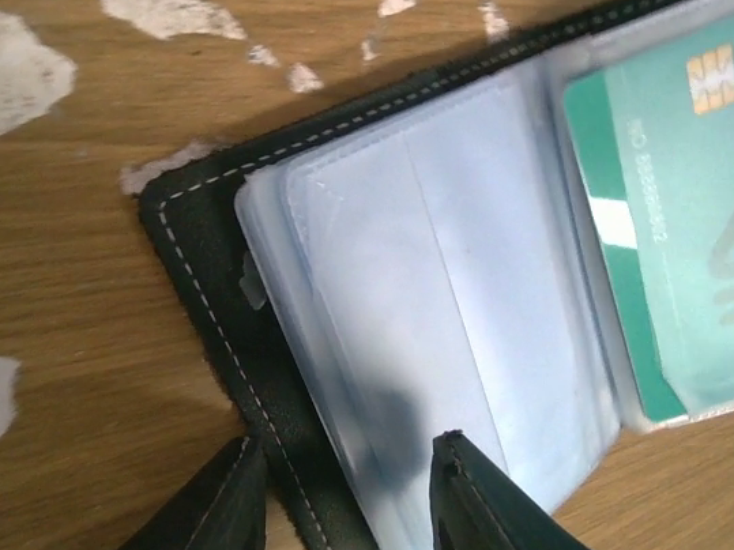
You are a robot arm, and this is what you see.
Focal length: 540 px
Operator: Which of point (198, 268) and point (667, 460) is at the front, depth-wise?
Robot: Point (198, 268)
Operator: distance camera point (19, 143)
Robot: 0.073 metres
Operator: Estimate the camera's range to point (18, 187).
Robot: 0.073 metres
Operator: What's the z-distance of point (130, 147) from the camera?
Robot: 0.080 metres
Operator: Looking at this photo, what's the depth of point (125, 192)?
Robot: 0.080 metres
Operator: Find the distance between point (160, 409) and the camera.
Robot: 0.087 metres
